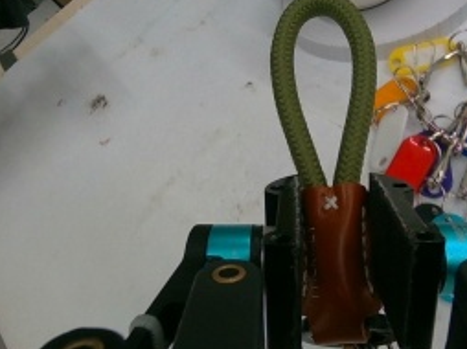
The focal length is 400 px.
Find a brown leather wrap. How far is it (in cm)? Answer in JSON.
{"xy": [339, 302], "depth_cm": 9.8}
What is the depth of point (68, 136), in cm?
36.5
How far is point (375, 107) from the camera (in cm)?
27.5
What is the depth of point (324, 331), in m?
0.100
